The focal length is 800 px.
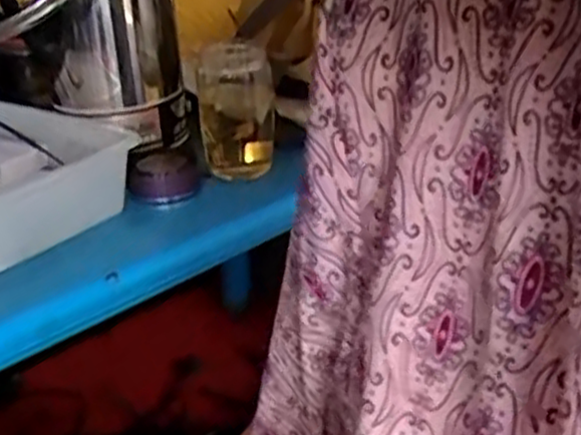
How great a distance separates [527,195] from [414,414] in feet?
0.226

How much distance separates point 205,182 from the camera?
84.0cm

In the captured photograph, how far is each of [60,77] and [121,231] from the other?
20.3cm

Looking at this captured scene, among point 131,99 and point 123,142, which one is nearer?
point 123,142

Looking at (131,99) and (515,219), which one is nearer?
(515,219)

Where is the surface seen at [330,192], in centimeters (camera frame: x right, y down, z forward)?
(1.2, -0.7, 24.2)

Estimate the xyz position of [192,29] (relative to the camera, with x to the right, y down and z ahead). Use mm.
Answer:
(-133, -254, 1072)

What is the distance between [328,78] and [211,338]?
49.37 inches

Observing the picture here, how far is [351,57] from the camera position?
229mm

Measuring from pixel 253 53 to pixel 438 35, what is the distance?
610 millimetres

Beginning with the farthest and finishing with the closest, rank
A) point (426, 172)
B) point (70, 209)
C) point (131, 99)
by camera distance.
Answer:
point (131, 99), point (70, 209), point (426, 172)

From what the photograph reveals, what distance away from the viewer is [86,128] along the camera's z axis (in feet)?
2.828

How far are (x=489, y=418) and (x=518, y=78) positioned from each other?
84 mm

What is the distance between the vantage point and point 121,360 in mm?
1311

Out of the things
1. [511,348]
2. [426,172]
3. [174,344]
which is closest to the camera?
[511,348]

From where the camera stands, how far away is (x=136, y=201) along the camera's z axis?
0.799m

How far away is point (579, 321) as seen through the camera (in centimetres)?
17.3

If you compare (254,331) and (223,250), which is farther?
(254,331)

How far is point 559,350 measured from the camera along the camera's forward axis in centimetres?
19.2

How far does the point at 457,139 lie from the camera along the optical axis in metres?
0.214

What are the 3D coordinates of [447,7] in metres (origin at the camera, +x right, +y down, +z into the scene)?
(0.041, -0.055, 0.211)

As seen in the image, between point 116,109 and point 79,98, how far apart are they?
4.4 centimetres

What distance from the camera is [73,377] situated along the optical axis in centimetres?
124.8
